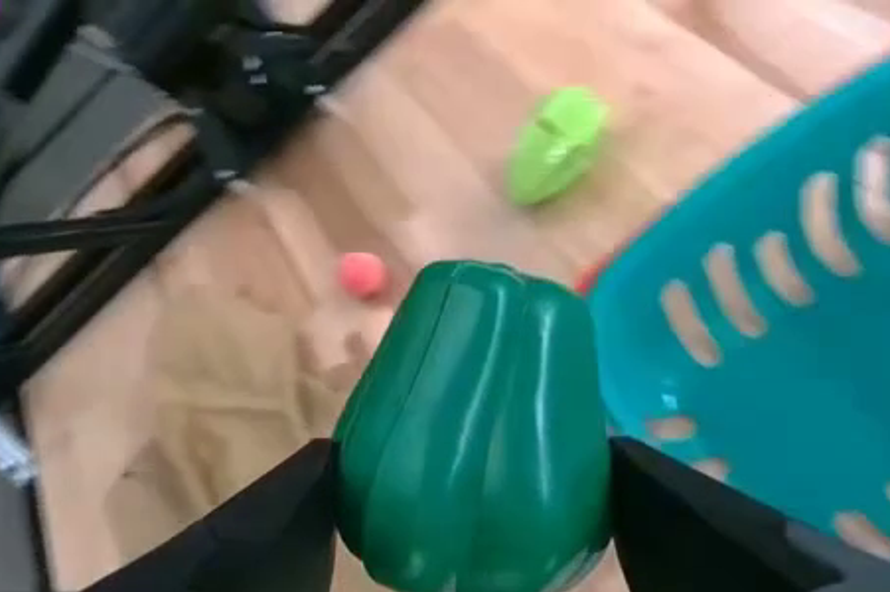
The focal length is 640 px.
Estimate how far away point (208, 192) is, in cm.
57.7
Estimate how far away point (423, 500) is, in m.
0.09
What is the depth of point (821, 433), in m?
0.30
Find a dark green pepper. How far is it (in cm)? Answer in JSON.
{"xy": [472, 435], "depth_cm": 9.4}
